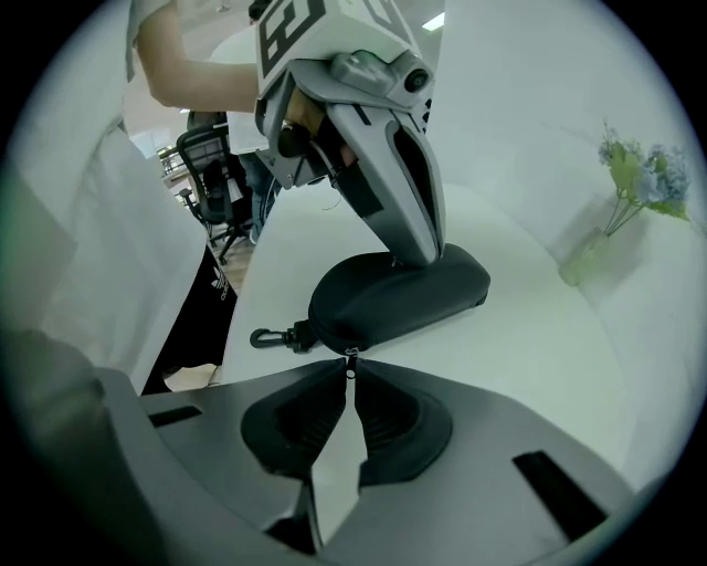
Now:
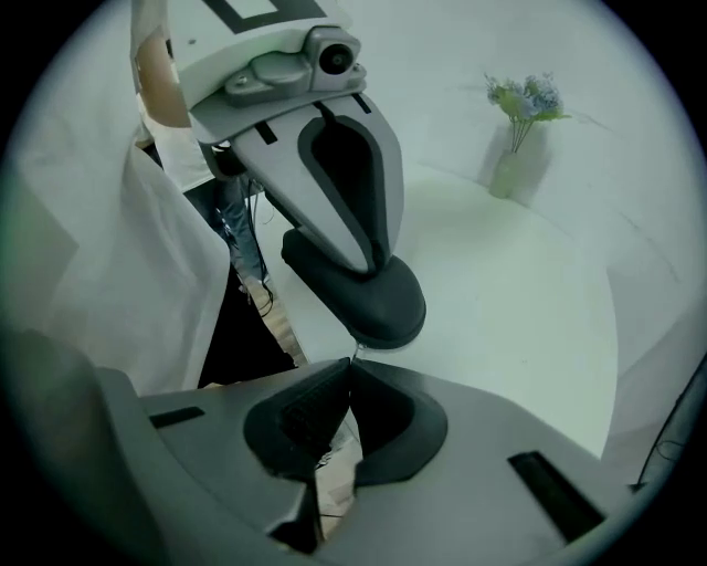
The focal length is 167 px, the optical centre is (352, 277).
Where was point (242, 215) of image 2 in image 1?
hidden
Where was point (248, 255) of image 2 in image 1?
hidden
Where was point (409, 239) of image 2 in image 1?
hidden
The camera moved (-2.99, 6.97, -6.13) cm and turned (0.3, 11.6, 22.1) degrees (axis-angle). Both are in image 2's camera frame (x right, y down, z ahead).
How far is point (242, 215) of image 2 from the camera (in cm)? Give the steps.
In image 1: hidden, so can't triangulate
Depth ~ 80.4 cm
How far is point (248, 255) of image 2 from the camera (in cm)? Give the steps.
In image 1: hidden, so can't triangulate
Depth ~ 95.6 cm
